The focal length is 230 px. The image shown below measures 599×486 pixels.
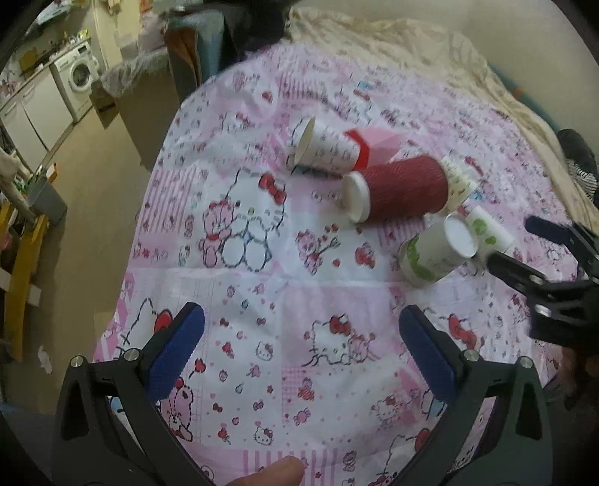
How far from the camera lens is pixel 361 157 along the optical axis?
0.286m

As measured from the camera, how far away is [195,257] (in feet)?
0.746

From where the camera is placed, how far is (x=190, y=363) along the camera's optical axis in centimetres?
17.0

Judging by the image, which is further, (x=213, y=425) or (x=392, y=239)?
(x=392, y=239)

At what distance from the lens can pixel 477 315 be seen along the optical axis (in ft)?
0.774

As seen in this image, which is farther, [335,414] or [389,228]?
[389,228]

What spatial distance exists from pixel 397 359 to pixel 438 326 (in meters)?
0.071

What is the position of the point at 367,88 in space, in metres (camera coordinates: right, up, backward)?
(0.167, 0.380, -0.469)

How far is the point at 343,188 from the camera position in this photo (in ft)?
0.901

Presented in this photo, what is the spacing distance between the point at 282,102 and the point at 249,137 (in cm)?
15.0

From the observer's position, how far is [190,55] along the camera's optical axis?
0.927ft

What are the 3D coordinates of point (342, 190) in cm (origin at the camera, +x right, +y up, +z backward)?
(5.2, 6.1, -28.2)

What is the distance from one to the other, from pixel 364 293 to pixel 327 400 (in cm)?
12.1

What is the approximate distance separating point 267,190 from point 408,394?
0.930ft

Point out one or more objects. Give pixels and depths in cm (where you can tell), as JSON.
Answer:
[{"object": "big red ribbed cup", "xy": [400, 190], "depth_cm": 23.9}, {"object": "small white patterned cup", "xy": [325, 148], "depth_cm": 26.8}, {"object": "washing machine", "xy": [80, 73]}, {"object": "pink Hello Kitty cloth", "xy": [261, 299], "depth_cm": 21.9}]

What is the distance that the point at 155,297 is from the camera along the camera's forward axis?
0.209 metres

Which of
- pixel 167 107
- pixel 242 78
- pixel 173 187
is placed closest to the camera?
pixel 173 187

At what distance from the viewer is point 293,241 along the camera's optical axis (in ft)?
0.860
